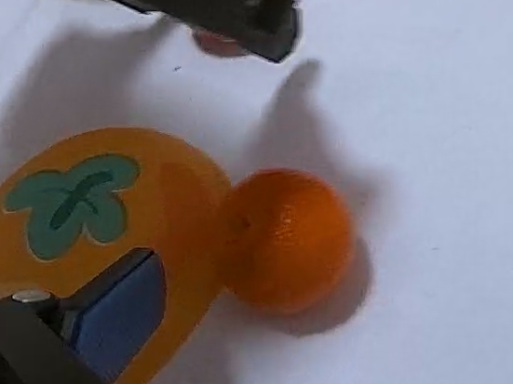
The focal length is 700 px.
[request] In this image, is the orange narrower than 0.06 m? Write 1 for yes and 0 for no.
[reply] 1
